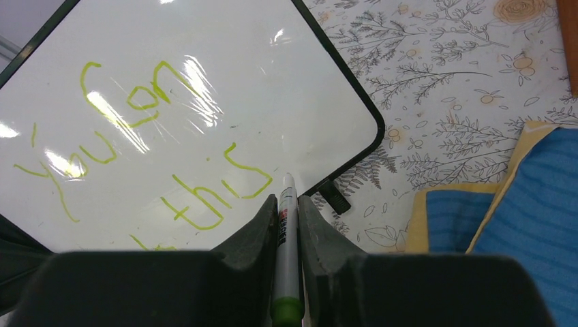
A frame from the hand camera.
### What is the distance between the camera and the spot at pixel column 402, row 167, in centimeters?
I'd estimate 25.0 centimeters.

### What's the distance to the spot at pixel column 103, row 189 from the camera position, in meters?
That's 0.236 meters.

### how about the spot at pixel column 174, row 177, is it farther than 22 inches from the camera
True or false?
False.

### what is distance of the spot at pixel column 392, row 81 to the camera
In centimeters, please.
Close to 29.1 centimeters.

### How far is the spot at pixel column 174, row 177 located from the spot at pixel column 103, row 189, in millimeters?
Roughly 60 millimeters in a straight line.

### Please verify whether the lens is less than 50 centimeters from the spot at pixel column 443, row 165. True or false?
True.

